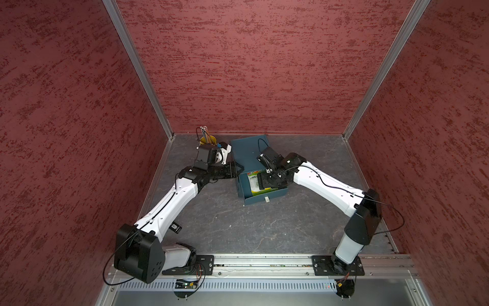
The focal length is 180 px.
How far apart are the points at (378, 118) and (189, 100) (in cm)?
104.2
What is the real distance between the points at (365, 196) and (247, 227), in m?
0.550
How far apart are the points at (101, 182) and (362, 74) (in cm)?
127.5
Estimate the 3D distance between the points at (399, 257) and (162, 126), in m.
1.408
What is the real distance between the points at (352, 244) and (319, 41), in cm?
81.7
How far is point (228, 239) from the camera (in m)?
0.824
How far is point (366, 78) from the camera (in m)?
0.970
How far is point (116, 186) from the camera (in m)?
0.773
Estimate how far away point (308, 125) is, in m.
1.218
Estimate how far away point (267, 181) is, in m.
0.721
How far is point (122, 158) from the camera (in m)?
0.808
